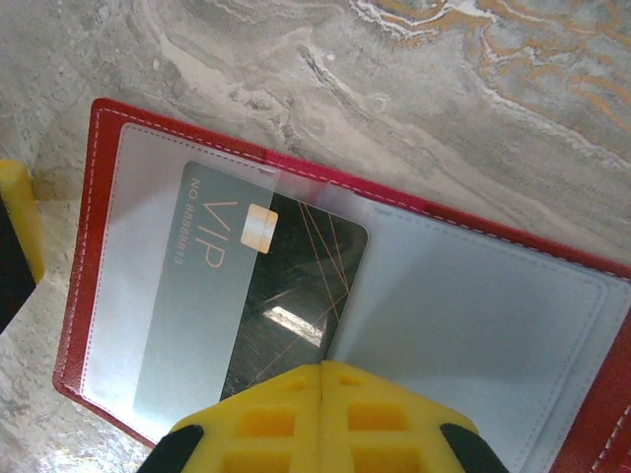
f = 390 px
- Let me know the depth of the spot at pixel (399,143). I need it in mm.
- 93 mm
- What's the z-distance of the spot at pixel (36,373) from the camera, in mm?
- 151 mm
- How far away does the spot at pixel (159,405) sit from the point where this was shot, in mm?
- 129 mm
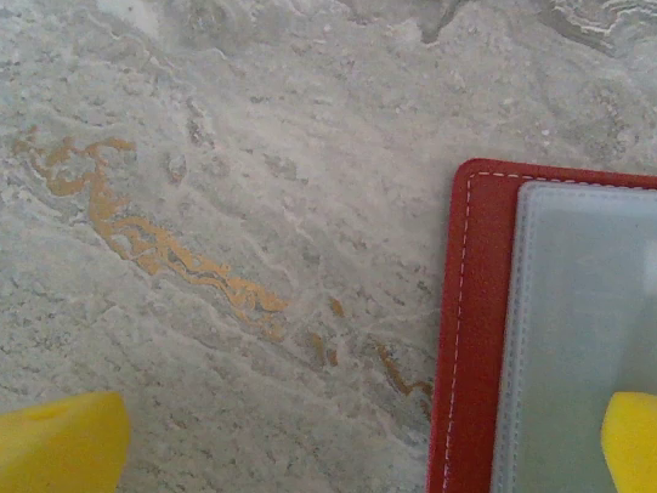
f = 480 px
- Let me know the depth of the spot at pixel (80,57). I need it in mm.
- 110 mm
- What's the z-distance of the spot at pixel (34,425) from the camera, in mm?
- 78 mm
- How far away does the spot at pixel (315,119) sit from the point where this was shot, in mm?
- 106 mm
